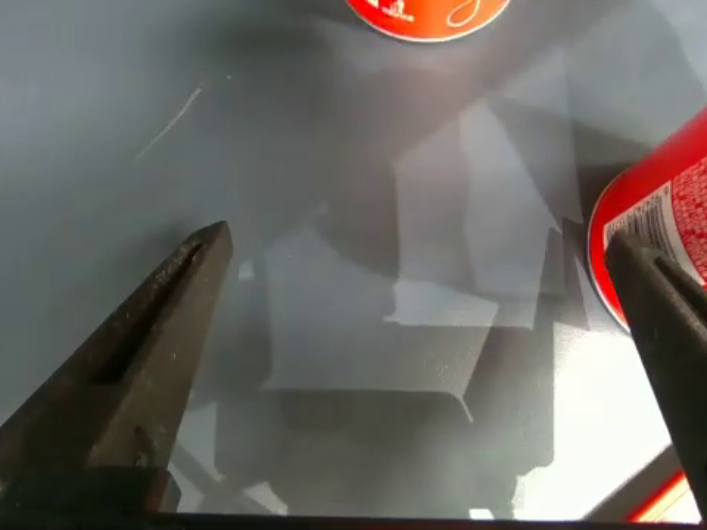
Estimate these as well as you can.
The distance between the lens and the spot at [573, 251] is 15.1 centimetres.
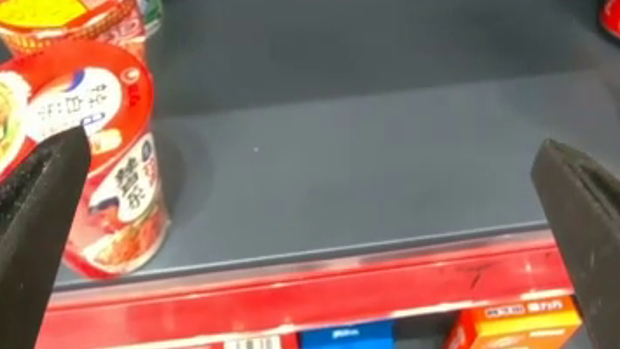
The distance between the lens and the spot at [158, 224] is 31.3 centimetres.
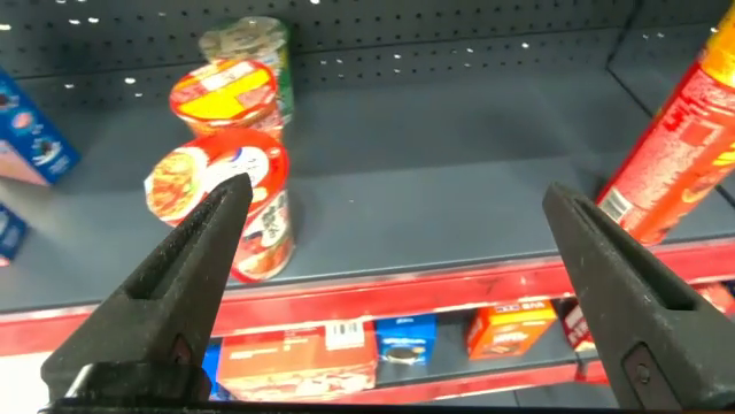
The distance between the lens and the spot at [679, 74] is 53.4 centimetres.
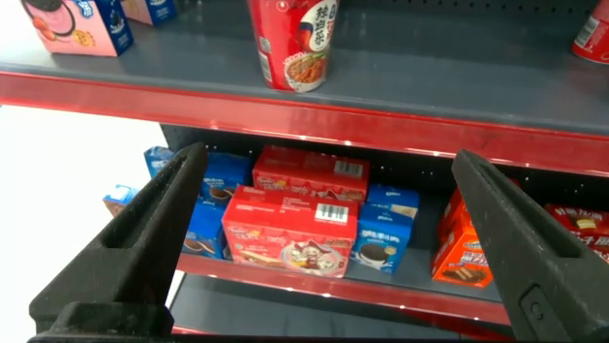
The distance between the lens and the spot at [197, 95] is 35.6 centimetres.
